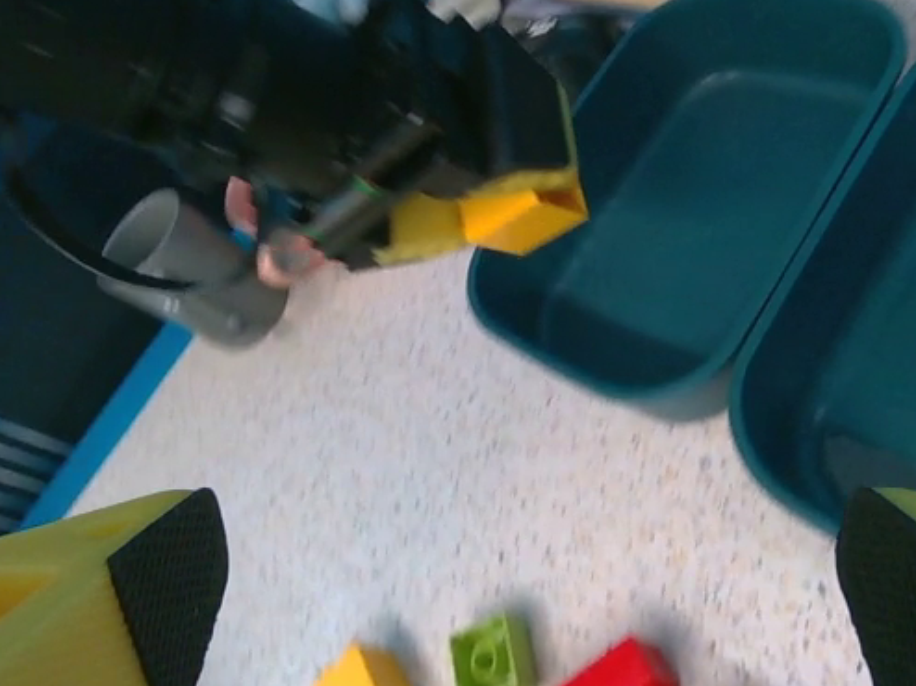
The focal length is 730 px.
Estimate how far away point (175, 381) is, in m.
0.604
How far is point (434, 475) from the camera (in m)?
0.421
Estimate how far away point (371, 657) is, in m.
0.353
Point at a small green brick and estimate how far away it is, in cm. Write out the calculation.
Position in the image: (490, 653)
Opposite edges: (452, 662), (532, 653)
Apparent size = √((532 − 452)² + (662 − 653)²) = 81 px
Real size ≈ 3.7 cm
Depth = focal length × real size / apparent size = 730 × 3.7 / 81 = 33.3 cm
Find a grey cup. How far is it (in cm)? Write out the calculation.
Position in the image: (165, 240)
Opposite edges: (121, 225), (258, 338)
Apparent size = √((258 − 121)² + (338 − 225)²) = 178 px
Real size ≈ 13.1 cm
Depth = focal length × real size / apparent size = 730 × 13.1 / 178 = 53.7 cm
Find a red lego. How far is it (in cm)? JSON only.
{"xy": [631, 668], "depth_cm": 28.6}
